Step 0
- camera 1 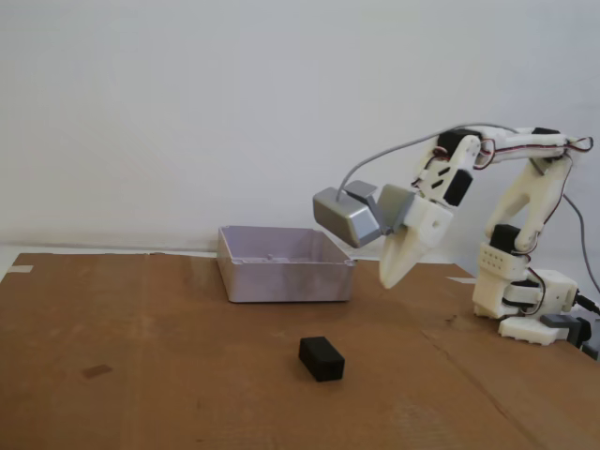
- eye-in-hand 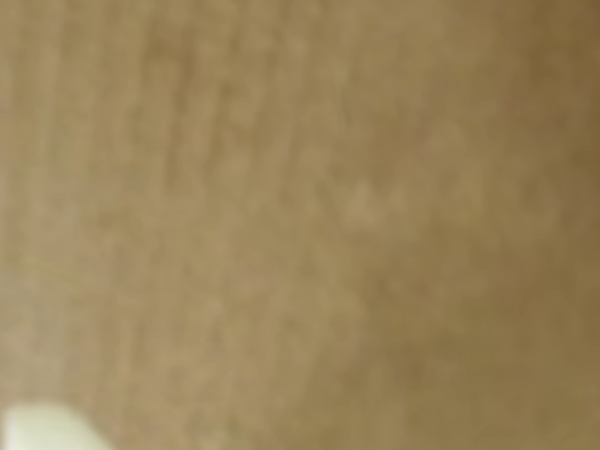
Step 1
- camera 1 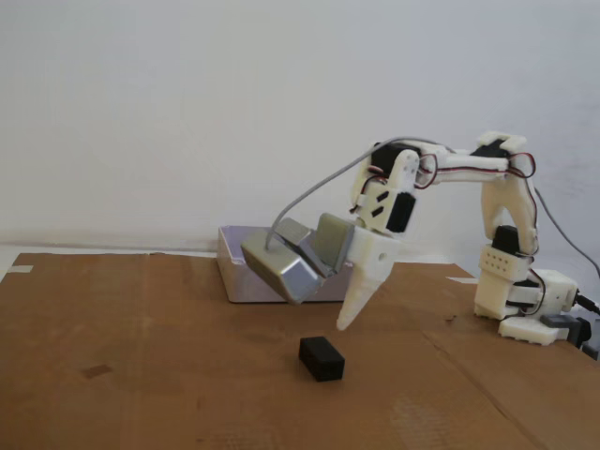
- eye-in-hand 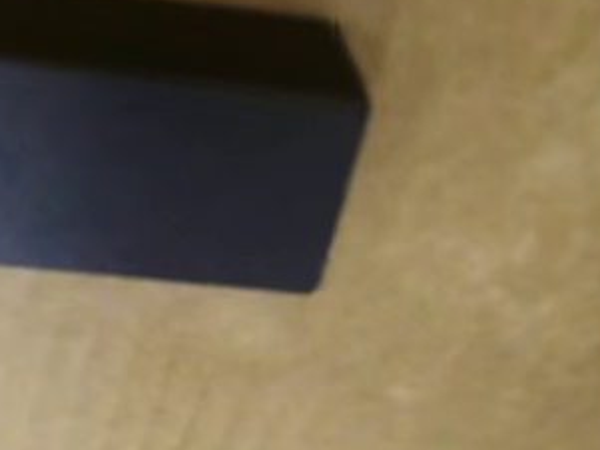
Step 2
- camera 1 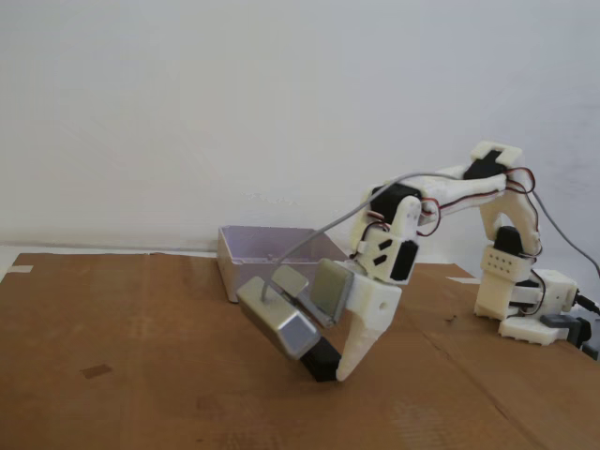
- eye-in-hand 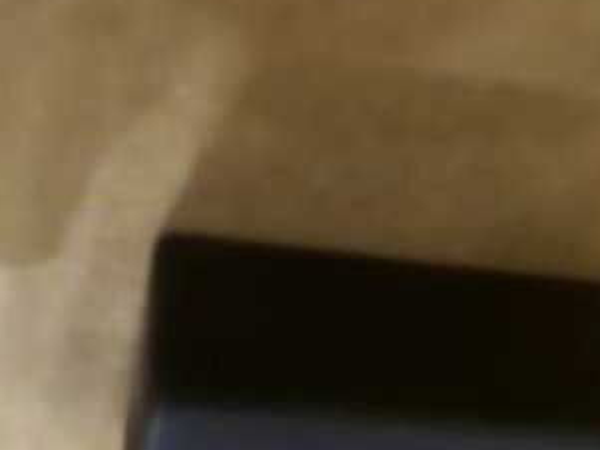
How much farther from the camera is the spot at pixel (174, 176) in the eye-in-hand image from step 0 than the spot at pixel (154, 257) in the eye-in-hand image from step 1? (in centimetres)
2.8 cm

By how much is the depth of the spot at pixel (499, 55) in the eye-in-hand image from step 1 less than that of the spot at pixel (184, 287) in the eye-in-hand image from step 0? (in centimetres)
2.4 cm

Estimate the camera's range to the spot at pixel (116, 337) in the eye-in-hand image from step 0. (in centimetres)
Roughly 16.7 cm

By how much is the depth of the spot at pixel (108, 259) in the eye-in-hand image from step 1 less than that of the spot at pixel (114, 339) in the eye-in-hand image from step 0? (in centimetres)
3.7 cm

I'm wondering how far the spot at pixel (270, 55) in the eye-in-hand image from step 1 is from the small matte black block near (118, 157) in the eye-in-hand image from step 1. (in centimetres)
Roughly 1.5 cm

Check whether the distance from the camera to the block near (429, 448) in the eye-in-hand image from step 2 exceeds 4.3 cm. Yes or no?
Yes

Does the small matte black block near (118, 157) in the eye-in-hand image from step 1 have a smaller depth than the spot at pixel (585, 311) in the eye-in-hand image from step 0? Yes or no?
Yes

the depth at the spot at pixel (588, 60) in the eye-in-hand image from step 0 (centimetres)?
Roughly 15.7 cm

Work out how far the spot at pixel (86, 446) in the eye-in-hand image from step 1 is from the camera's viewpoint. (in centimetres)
Roughly 16.9 cm

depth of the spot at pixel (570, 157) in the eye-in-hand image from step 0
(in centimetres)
Roughly 16.2 cm

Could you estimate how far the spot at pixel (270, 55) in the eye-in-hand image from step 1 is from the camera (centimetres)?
Roughly 12.8 cm

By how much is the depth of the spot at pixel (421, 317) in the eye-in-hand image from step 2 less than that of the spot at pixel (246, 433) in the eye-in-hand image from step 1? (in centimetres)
6.7 cm

